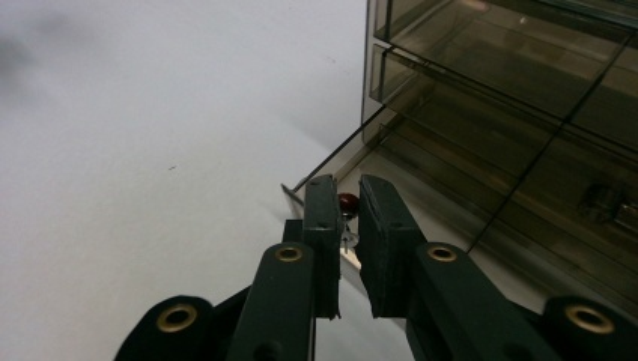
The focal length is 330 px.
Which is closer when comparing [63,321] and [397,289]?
[397,289]

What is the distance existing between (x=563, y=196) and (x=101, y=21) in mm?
390

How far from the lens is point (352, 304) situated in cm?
14.7

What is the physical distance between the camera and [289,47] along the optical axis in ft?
0.86

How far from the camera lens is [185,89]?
0.798 ft

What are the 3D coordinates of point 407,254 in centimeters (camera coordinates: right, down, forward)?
(1.9, 1.6, 7.1)

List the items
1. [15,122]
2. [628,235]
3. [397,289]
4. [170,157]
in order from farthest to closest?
[15,122]
[170,157]
[628,235]
[397,289]

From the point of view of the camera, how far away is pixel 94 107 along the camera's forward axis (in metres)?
0.24

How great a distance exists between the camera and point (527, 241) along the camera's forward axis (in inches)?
6.06

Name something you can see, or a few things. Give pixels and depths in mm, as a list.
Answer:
- pulled-out bottom drawer (452, 226): 163 mm

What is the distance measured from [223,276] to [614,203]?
0.16m

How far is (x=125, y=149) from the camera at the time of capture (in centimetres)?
21.4

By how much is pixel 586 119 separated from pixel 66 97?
1.047 feet

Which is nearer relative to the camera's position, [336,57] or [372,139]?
[372,139]

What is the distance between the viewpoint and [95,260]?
6.69 inches

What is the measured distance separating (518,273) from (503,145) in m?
0.06

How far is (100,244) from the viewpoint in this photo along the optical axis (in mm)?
175

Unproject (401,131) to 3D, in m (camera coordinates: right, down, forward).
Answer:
(0.048, -0.028, 0.192)
